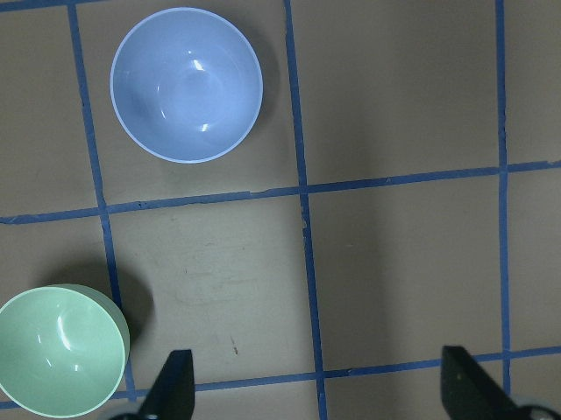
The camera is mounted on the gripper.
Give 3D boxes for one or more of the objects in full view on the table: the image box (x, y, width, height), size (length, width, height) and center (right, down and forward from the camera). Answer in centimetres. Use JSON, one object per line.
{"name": "blue bowl", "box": [110, 8, 153, 155], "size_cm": [14.8, 14.7, 6.2], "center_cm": [-9.4, -12.8, 43.9]}

